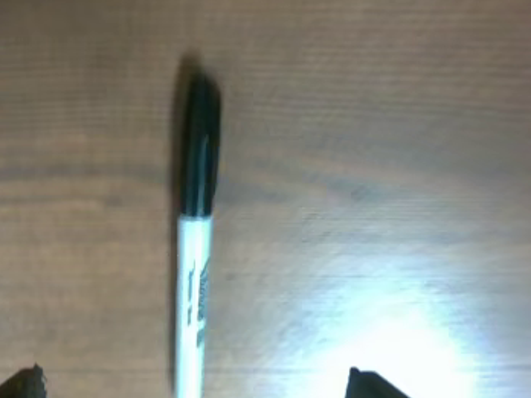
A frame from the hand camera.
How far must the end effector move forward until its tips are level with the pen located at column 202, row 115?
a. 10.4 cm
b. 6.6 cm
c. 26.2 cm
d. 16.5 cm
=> a.
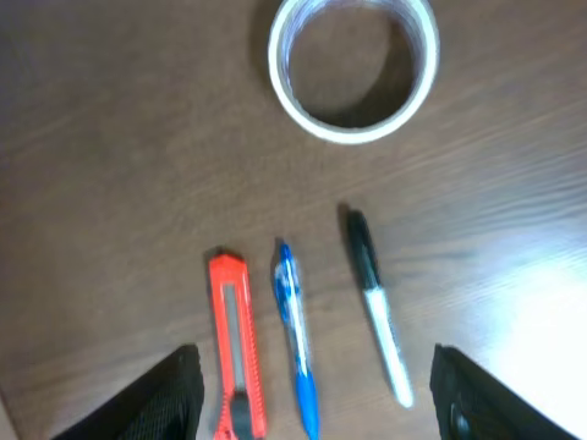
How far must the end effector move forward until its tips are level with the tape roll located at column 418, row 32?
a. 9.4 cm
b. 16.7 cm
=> b.
